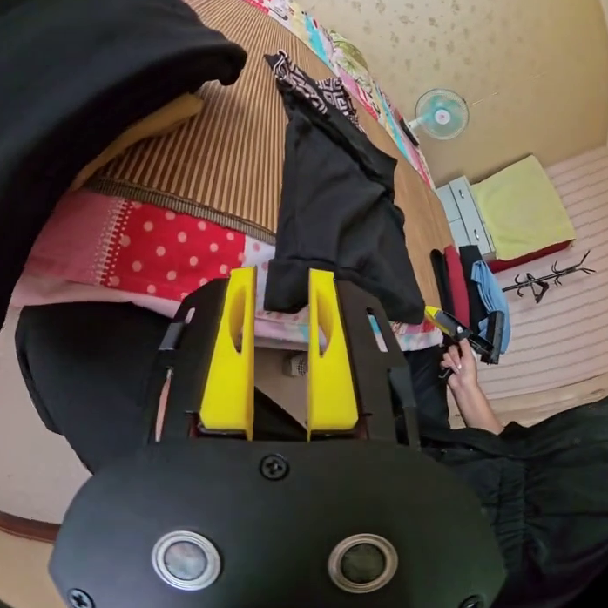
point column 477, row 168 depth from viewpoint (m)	2.100
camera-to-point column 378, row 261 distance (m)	0.477
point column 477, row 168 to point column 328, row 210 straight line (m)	2.907
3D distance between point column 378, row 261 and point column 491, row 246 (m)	2.417
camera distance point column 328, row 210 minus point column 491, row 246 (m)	-1.668
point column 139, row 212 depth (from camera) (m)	0.192
